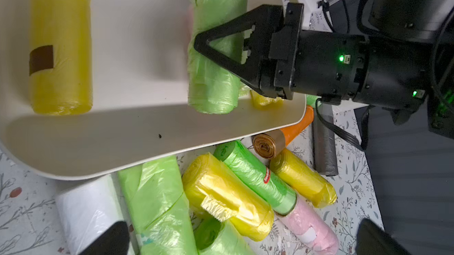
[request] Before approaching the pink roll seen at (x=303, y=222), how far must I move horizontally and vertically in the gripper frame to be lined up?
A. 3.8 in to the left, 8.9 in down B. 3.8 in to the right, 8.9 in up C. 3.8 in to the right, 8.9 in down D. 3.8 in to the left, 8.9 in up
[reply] C
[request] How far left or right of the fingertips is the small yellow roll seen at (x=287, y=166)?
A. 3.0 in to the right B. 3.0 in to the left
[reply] A
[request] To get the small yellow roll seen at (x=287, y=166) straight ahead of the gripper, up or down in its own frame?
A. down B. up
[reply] A
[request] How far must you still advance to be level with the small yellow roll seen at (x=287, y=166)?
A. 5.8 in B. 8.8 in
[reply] B
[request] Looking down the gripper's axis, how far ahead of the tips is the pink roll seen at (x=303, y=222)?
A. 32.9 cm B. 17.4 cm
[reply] B
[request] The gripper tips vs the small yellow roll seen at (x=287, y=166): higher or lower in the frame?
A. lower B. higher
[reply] A
